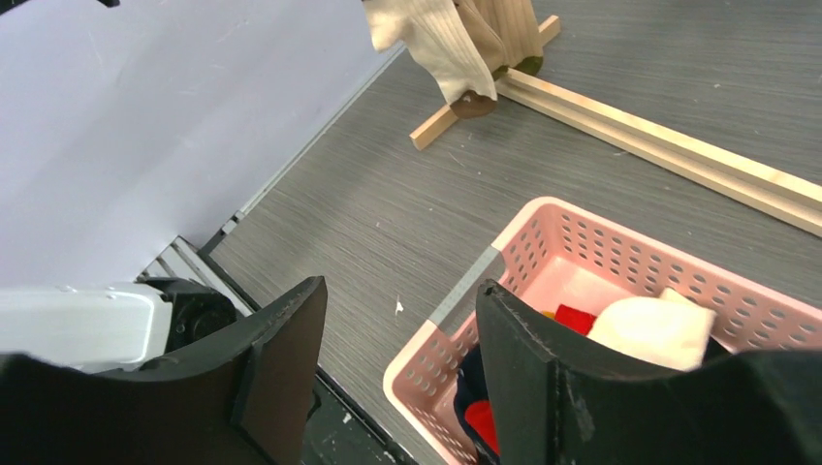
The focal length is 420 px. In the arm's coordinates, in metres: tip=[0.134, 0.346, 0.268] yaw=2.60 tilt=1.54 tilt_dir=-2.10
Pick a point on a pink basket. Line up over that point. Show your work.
Pink basket: at (581, 262)
Where the gripper would land: (524, 439)
Error right in the picture ~ 0.080 m
Error up in the picture ~ 0.140 m
Picture right, in the arm's axes = (cos(yaw), sin(yaw)) = (cos(2.60), sin(2.60)) = (-0.857, 0.516)
Picture up, in the arm's axes = (-sin(yaw), cos(yaw)) = (-0.516, -0.857)
Move = error right * picture right + error up * picture up = 0.080 * (-0.857, 0.516) + 0.140 * (-0.516, -0.857) = (-0.141, -0.079) m
Goal = tip + move = (0.134, 0.346) + (-0.141, -0.079) = (-0.007, 0.267) m
Length of the move = sqrt((-0.141)**2 + (-0.079)**2) = 0.162 m
Lined up to begin with (within 0.02 m)? 0.162 >= 0.02, so no
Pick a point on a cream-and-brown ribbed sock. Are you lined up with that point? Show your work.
Cream-and-brown ribbed sock: at (421, 23)
Where the gripper would land: (524, 439)
Error right in the picture ~ -0.005 m
Error up in the picture ~ 0.333 m
Picture right, in the arm's axes = (cos(yaw), sin(yaw)) = (cos(2.60), sin(2.60)) = (-0.857, 0.516)
Picture up, in the arm's axes = (-sin(yaw), cos(yaw)) = (-0.516, -0.857)
Move = error right * picture right + error up * picture up = -0.005 * (-0.857, 0.516) + 0.333 * (-0.516, -0.857) = (-0.168, -0.288) m
Goal = tip + move = (0.134, 0.346) + (-0.168, -0.288) = (-0.034, 0.058) m
Length of the move = sqrt((-0.168)**2 + (-0.288)**2) = 0.333 m
Lined up (within 0.02 m)? 0.333 >= 0.02, so no
